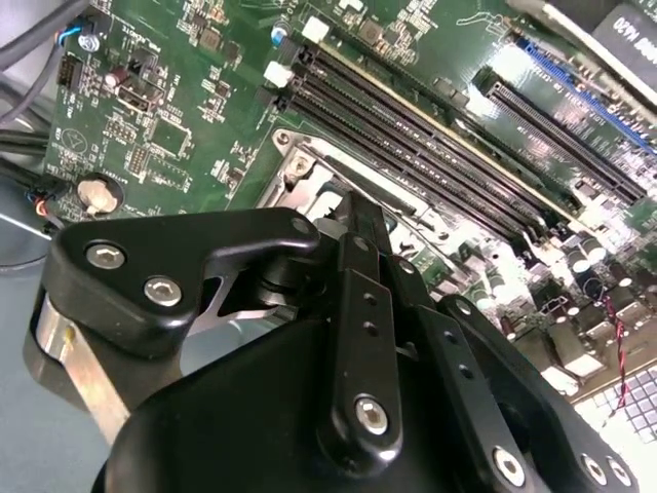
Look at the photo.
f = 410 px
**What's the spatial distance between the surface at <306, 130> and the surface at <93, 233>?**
approx. 12.1 cm

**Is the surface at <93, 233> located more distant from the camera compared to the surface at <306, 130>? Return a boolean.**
false

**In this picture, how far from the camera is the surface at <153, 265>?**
approx. 7.7 cm

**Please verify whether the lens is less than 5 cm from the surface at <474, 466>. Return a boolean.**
false

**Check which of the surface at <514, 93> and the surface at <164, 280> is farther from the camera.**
the surface at <514, 93>

